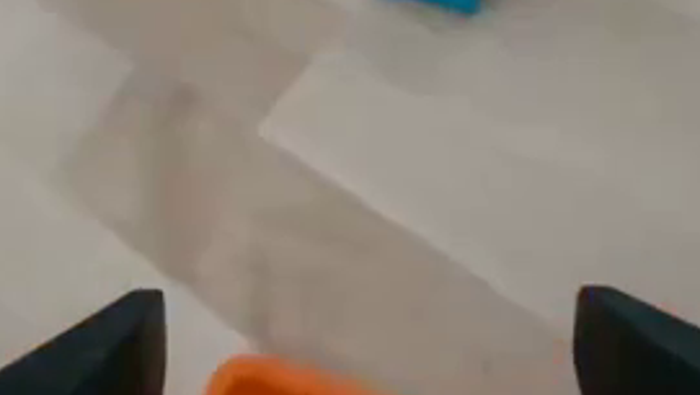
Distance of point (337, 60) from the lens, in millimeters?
It's about 247 mm away.
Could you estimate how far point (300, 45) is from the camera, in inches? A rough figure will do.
Estimated at 10 in.
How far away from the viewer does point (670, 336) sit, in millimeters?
90 mm, roughly.
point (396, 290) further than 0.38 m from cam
No.
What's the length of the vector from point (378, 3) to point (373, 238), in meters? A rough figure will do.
They're about 0.07 m apart.
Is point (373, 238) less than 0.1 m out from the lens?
No.
